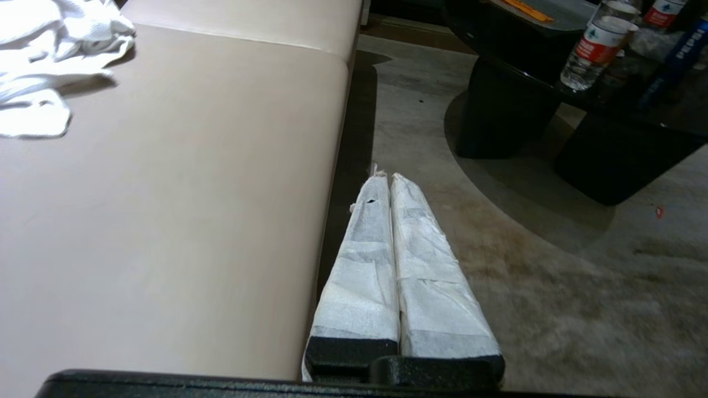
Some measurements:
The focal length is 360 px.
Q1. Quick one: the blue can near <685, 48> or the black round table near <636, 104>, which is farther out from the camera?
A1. The blue can

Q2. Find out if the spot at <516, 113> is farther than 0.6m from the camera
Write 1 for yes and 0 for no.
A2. 1

